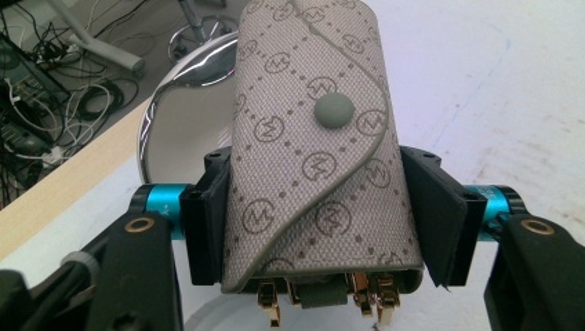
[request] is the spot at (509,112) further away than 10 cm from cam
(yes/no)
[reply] yes
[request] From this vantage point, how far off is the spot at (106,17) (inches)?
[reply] 63.4 in
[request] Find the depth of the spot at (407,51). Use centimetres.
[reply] 29.5 cm
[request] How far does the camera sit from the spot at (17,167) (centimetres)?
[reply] 110.8 cm
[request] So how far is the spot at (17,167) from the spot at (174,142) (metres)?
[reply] 1.356 m
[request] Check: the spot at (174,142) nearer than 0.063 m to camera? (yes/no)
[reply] no
